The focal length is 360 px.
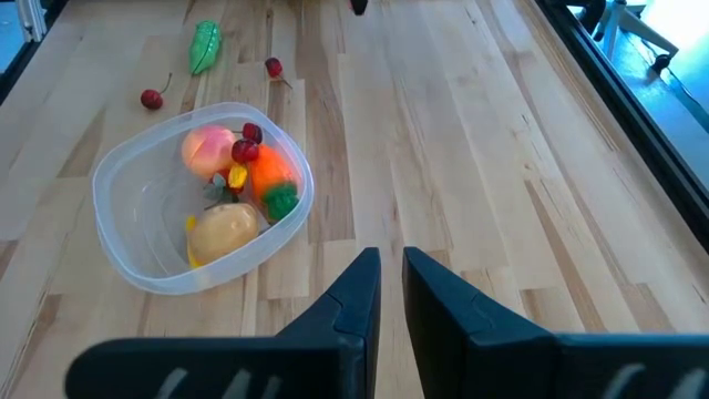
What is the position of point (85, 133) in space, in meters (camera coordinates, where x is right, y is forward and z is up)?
(-0.309, 0.402, 0.077)

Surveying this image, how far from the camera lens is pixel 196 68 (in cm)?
45.3

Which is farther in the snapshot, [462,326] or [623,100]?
[623,100]

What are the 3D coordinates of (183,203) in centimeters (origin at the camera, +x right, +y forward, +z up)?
(-17.0, 34.6, -0.2)

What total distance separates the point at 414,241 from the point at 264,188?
144 mm

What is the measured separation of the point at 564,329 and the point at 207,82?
46.9cm

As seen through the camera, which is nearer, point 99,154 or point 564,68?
point 99,154

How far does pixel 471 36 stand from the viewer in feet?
1.695

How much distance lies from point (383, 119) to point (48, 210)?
1.165ft

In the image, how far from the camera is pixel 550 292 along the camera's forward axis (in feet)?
1.001

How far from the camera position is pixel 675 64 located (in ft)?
5.008

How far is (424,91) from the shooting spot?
0.448 m

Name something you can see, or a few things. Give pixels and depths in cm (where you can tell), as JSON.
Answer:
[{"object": "clear rounded-square plastic tupperware", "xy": [199, 194]}, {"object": "tan ball", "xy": [225, 231], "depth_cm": 28.5}, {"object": "orange carrot", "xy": [269, 172], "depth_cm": 32.7}, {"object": "peach-pink ball", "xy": [207, 150], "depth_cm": 33.1}]

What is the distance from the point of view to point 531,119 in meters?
0.422

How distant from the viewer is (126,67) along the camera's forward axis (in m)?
0.470

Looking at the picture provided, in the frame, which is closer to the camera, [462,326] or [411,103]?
[462,326]

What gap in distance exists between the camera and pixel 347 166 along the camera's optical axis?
1.242 ft

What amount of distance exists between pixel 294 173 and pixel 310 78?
0.182 meters
